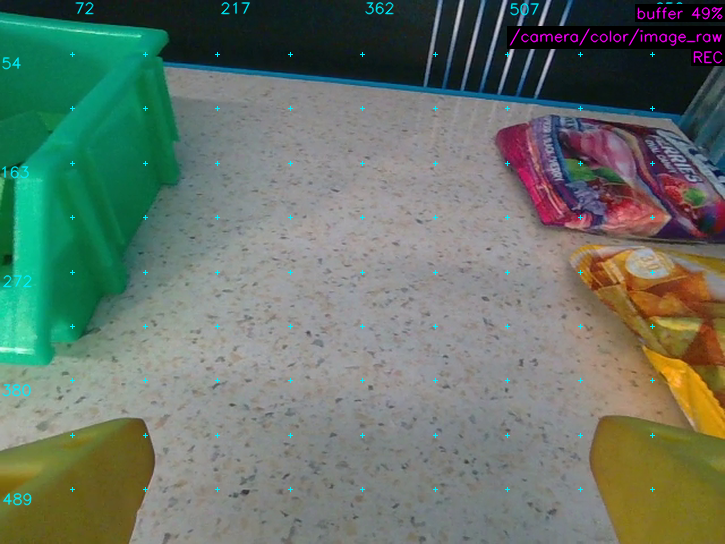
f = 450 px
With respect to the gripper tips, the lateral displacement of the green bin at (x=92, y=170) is 10.7 cm left.
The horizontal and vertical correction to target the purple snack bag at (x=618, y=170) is 15.7 cm right and 1.0 cm up.
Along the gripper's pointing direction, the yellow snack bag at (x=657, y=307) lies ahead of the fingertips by 10.8 cm.
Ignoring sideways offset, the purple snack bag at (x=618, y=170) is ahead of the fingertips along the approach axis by 21.0 cm.
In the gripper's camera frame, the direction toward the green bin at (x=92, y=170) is up.
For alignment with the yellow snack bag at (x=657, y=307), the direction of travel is right.
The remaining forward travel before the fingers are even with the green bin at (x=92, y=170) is 10.2 cm.
